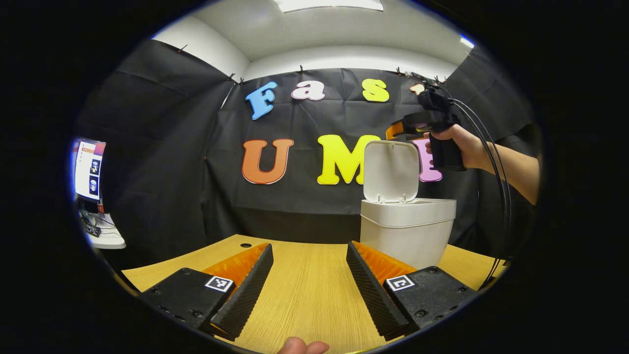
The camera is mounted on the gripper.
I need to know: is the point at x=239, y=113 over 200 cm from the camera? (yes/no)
No.
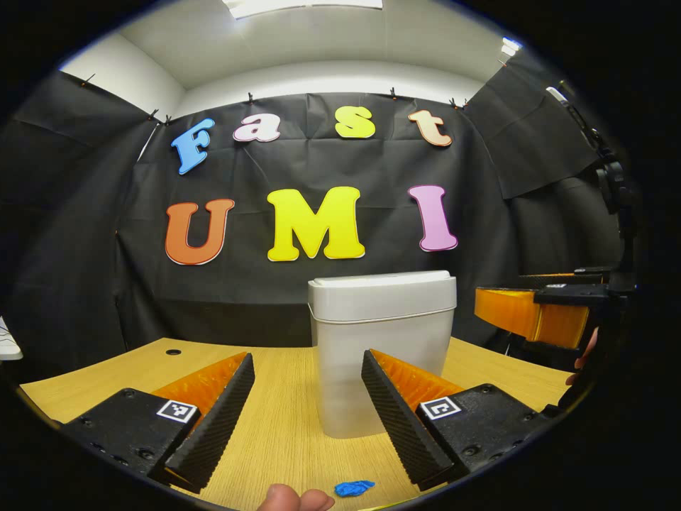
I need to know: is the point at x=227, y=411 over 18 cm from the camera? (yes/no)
No.
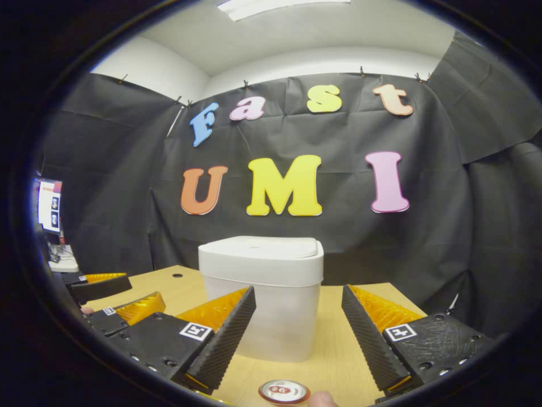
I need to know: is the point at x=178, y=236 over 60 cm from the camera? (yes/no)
Yes.
